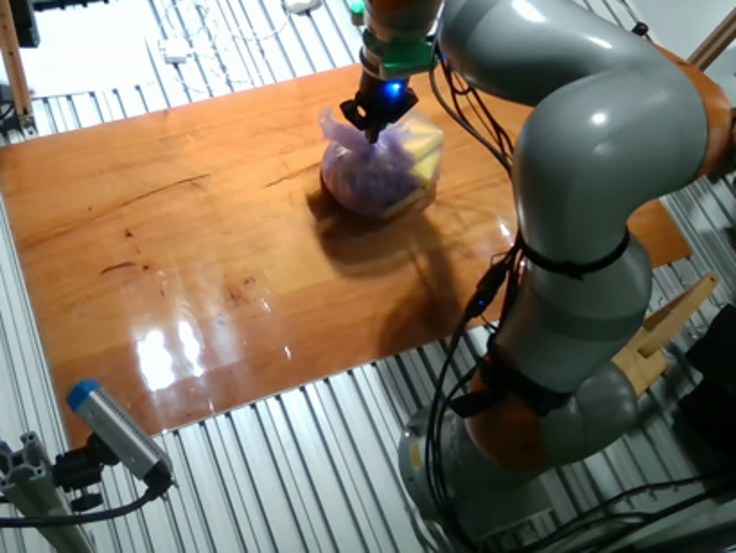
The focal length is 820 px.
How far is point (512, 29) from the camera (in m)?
0.860
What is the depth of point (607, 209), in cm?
76.5
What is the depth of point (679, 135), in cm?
74.7
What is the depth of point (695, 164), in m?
0.765
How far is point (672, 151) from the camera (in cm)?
74.6
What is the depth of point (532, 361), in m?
0.916
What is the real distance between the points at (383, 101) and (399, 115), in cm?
5.3
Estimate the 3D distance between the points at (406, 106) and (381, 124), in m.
0.051
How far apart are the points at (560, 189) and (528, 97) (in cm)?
17.3
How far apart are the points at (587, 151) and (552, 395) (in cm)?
31.5
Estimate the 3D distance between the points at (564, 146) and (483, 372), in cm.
33.3
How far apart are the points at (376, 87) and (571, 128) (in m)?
0.491
